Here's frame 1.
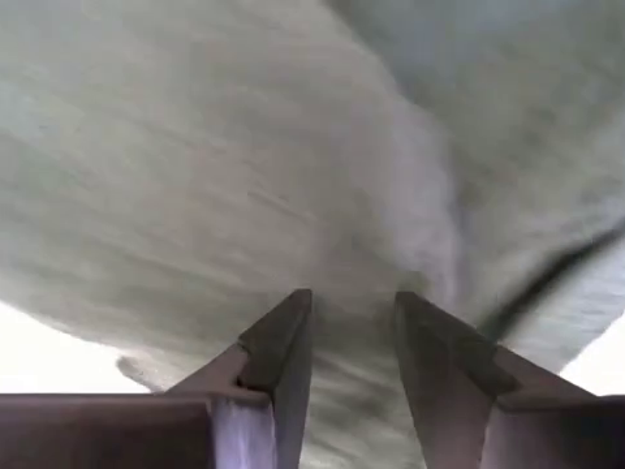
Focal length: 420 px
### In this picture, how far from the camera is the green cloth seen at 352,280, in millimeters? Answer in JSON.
{"value_mm": 117}

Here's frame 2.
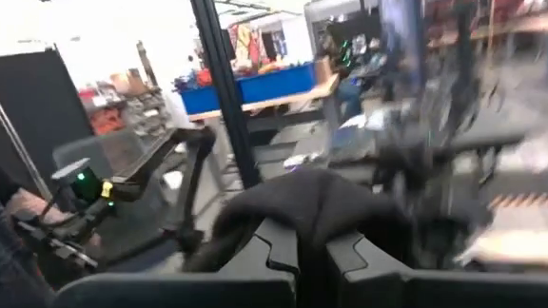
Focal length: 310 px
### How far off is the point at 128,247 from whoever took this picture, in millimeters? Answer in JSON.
{"value_mm": 1548}

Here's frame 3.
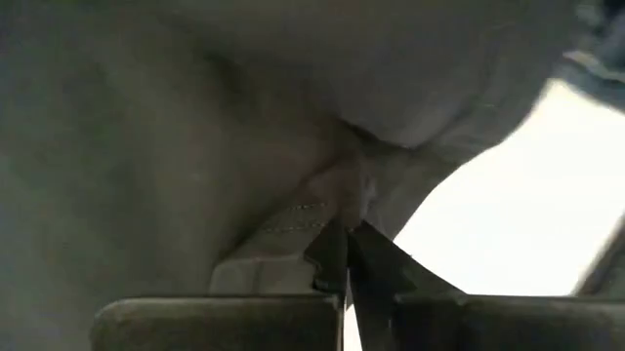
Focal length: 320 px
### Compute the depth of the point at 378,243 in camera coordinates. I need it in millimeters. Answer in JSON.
{"value_mm": 82}

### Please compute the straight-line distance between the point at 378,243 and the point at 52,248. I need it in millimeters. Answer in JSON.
{"value_mm": 120}

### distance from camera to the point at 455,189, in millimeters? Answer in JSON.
{"value_mm": 165}

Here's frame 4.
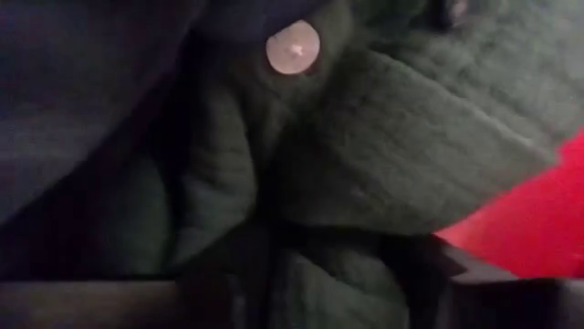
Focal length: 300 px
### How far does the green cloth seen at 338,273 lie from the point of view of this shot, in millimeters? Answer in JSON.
{"value_mm": 75}

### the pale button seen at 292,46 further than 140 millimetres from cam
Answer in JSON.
{"value": false}

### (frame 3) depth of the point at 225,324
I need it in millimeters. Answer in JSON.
{"value_mm": 34}

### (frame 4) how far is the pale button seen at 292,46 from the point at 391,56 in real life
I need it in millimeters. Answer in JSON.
{"value_mm": 26}

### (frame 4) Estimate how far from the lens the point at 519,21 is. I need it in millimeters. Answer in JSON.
{"value_mm": 65}

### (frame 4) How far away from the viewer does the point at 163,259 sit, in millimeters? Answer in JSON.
{"value_mm": 82}

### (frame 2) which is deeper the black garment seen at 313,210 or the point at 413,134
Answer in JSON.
{"value": "point at 413,134"}

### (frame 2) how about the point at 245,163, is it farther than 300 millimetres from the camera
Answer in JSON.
{"value": true}

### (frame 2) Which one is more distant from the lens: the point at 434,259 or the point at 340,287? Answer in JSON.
{"value": "point at 434,259"}

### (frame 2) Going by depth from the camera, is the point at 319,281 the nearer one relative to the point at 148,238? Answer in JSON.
{"value": true}

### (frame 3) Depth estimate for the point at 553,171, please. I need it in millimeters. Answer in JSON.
{"value_mm": 171}

